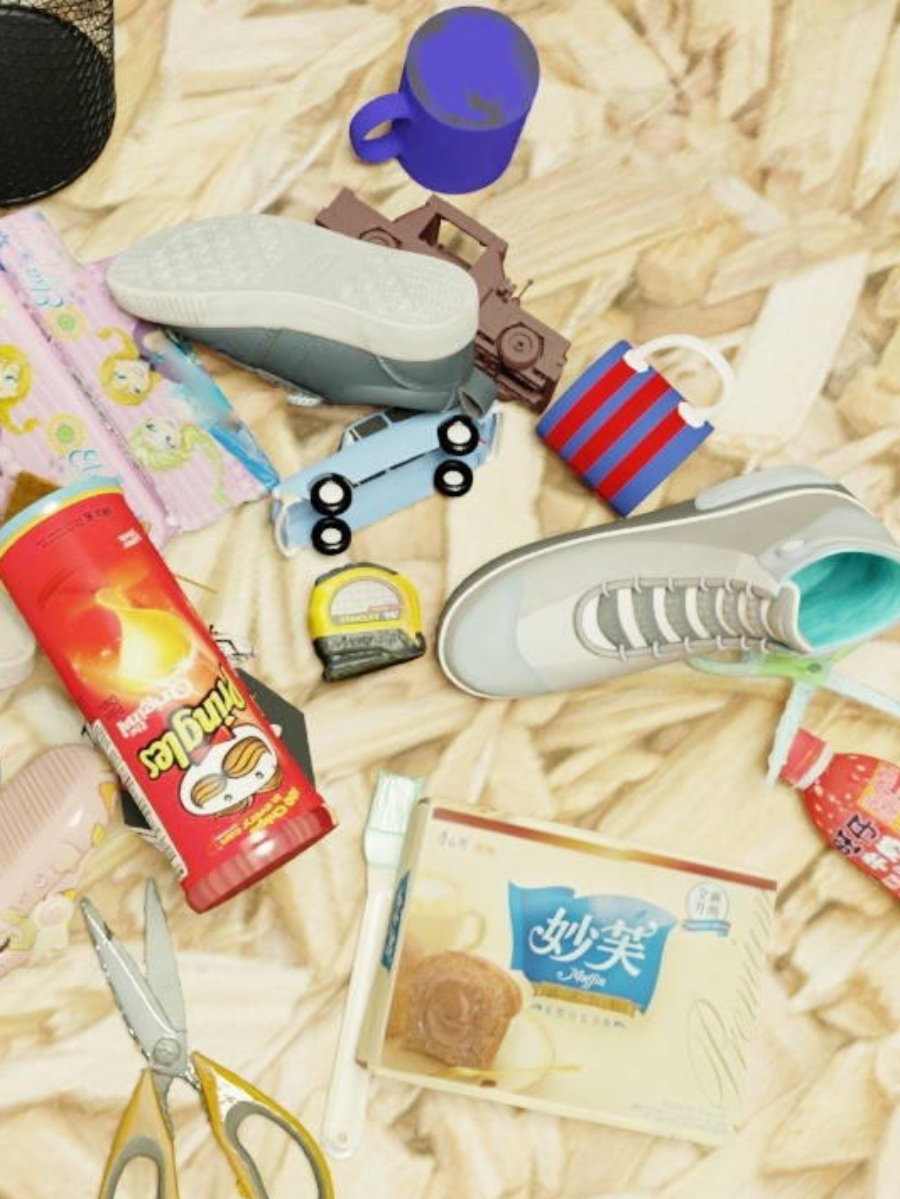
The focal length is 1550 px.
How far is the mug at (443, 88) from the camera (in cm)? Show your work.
Opposite edges: (492, 9), (417, 183)
True size across the view ~ 11.4 cm
Size in pixels = sqrt((492 - 417)**2 + (183 - 9)**2) = 189 px
Depth = focal length * true size / size in pixels = 1550 * 11.4 / 189 = 93.5 cm
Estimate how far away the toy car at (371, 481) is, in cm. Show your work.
Opposite edges: (272, 522), (500, 415)
True size across the view ~ 14.7 cm
Size in pixels = sqrt((500 - 272)**2 + (522 - 415)**2) = 252 px
Depth = focal length * true size / size in pixels = 1550 * 14.7 / 252 = 90.4 cm
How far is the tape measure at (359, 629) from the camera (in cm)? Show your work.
Opposite edges: (308, 634), (419, 601)
True size across the view ~ 6.7 cm
Size in pixels = sqrt((419 - 308)**2 + (634 - 601)**2) = 116 px
Depth = focal length * true size / size in pixels = 1550 * 6.7 / 116 = 89.5 cm
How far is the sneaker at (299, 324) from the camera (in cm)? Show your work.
Opposite edges: (106, 279), (492, 383)
True size across the view ~ 23.0 cm
Size in pixels = sqrt((492 - 106)**2 + (383 - 279)**2) = 400 px
Depth = focal length * true size / size in pixels = 1550 * 23.0 / 400 = 89.1 cm
